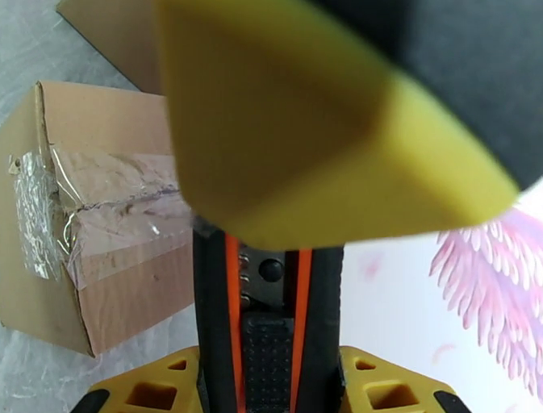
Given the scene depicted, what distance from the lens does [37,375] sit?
8.72 inches

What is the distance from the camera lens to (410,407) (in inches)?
2.30

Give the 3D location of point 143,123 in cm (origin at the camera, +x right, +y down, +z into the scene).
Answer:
(-7.2, -4.7, 17.9)

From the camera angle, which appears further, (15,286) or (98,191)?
(15,286)

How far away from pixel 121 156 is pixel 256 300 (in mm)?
121

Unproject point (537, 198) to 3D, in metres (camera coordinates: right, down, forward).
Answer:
(0.482, -0.009, 0.466)

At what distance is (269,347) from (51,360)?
29.3 centimetres

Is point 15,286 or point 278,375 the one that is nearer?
point 278,375

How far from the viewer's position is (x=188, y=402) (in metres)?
0.063

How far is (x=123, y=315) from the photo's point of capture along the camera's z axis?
143mm

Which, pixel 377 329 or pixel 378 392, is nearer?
pixel 378 392

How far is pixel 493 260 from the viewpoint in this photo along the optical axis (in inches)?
19.82

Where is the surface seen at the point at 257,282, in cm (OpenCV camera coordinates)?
(-0.3, 1.5, 6.7)

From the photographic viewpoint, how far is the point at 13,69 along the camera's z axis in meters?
0.224

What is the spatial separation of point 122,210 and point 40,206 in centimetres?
4.0

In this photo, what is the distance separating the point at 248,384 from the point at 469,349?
0.625 meters

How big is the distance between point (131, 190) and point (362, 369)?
0.130 metres

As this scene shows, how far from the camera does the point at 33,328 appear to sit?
0.510 ft

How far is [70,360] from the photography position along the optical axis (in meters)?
0.261

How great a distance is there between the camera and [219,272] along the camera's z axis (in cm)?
6.5

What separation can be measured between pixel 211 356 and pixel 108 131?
5.03 inches

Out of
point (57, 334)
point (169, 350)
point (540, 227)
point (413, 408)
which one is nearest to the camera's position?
point (413, 408)

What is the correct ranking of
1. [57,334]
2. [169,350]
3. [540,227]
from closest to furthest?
[57,334] → [169,350] → [540,227]
